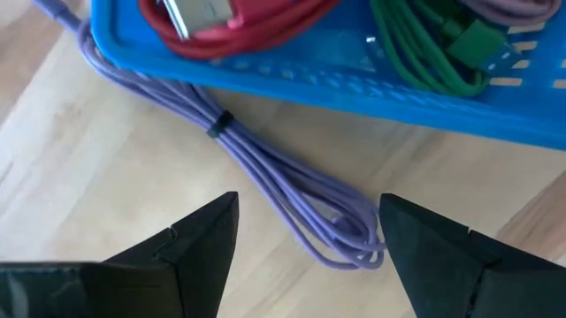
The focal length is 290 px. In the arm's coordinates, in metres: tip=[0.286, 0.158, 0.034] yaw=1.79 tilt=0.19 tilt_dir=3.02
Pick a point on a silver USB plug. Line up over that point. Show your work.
Silver USB plug: at (195, 14)
Where the gripper would land: (304, 195)
Offset right in the picture ≈ -0.034 m
Offset up in the picture ≈ 0.061 m
Picture right, in the arm's axes = (cos(yaw), sin(yaw)) = (cos(1.79), sin(1.79)) = (-0.217, 0.976)
Picture up, in the arm's axes = (-sin(yaw), cos(yaw)) = (-0.976, -0.217)
Move = offset right * picture right + offset up * picture up = -0.034 * (-0.217, 0.976) + 0.061 * (-0.976, -0.217) = (-0.052, -0.046) m
Goal = tip + move = (0.286, 0.158) + (-0.052, -0.046) = (0.234, 0.112) m
Length of the move = sqrt((-0.052)^2 + (-0.046)^2) = 0.069 m
Already lined up (within 0.02 m)? 0.069 >= 0.02, so no
